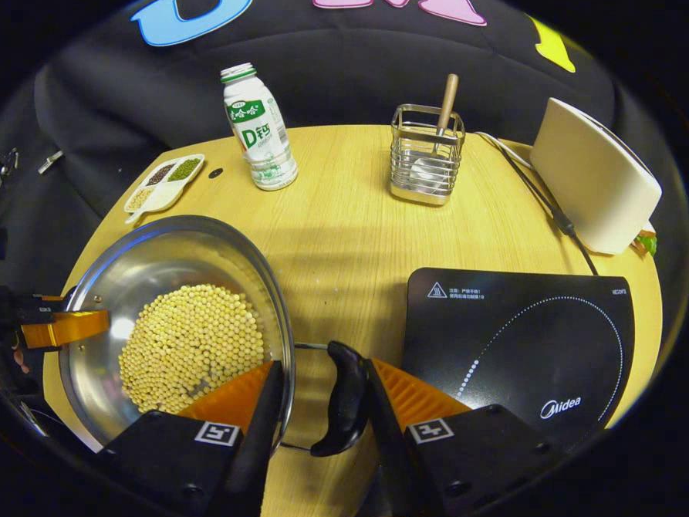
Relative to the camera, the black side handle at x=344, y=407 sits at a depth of 102 mm.
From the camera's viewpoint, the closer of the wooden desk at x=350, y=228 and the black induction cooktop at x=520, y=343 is the black induction cooktop.
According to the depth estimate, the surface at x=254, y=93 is 202 mm from the camera.
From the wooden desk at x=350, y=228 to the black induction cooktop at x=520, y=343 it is 214 mm.
